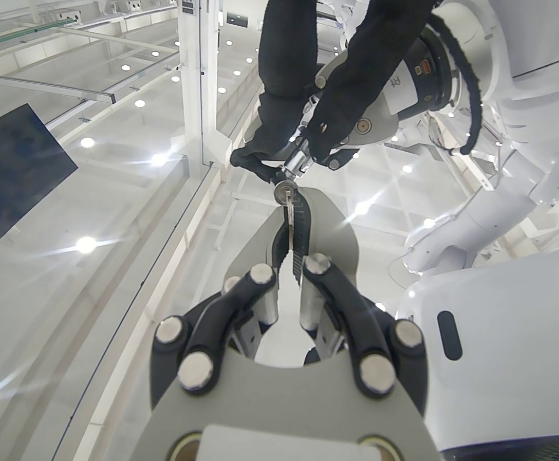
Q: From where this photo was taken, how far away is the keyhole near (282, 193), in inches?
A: Around 5.3 in.
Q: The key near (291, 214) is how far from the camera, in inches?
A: Around 5.3 in.
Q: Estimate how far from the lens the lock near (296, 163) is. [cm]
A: Around 18.3 cm.
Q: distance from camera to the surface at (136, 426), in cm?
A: Around 288.5 cm.
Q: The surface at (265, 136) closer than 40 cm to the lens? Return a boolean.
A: True
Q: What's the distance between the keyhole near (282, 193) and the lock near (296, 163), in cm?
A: Around 5.8 cm.
